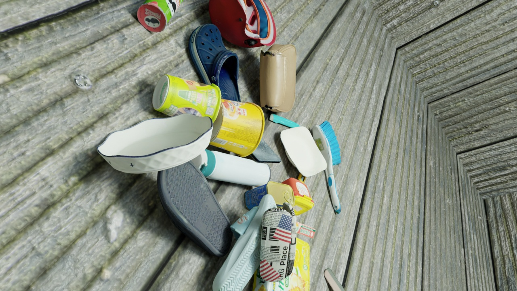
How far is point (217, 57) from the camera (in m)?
0.919
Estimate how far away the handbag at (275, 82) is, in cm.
111.7
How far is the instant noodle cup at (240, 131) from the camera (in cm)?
88.8
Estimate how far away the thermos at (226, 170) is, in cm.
88.2
